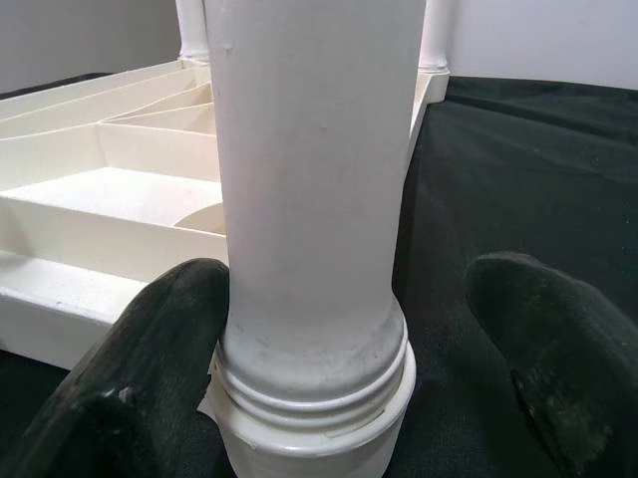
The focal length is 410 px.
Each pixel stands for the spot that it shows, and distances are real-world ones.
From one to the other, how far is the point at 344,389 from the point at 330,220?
3.6 cm

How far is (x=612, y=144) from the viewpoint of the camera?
34.7 cm

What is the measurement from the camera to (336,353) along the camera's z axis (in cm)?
8.1

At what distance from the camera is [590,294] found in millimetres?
69

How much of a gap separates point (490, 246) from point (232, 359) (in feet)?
0.535

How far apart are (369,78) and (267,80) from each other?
1.6cm

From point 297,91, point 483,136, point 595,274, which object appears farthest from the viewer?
point 483,136

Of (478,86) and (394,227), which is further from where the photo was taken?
(478,86)

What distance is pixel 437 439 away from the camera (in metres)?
0.101

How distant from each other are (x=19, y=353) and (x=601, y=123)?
491mm

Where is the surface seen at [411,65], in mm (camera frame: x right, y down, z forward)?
(16, -29, 70)

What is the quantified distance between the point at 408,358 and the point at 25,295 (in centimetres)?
11.2

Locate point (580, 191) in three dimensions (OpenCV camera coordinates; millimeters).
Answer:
(171, -28, 263)

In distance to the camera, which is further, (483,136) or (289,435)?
(483,136)

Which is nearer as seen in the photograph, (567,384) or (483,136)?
(567,384)

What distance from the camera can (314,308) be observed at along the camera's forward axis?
0.253 feet

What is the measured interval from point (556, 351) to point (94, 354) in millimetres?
75

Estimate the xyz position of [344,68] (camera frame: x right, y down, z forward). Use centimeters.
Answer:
(0.4, -2.6, 6.2)

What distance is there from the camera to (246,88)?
0.213 ft

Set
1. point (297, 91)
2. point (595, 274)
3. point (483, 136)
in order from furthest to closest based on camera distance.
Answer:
point (483, 136) > point (595, 274) > point (297, 91)

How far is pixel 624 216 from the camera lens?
23.2cm

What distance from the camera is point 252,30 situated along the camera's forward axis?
6.1cm

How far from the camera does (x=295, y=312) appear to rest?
0.077m
